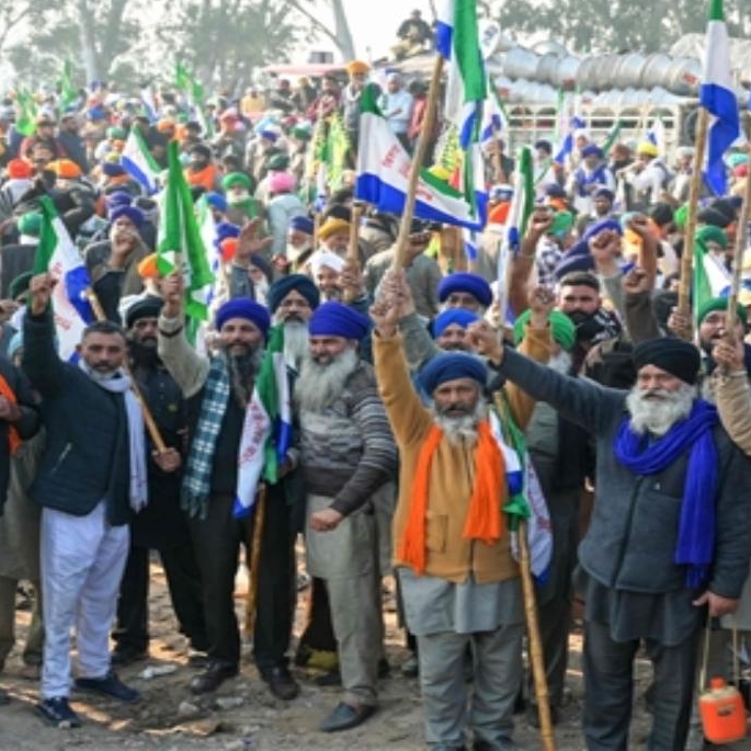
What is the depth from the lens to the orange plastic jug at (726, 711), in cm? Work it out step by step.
Edges: (719, 677), (719, 744)
Actual size parallel to the image plane ≈ 24.9 cm
Size in the image = 744 − 677 = 67 px
Focal length ≈ 1750 px
Distance from the camera = focal length × actual size / size in the image = 1750 × 24.9 / 67 = 650.4 cm
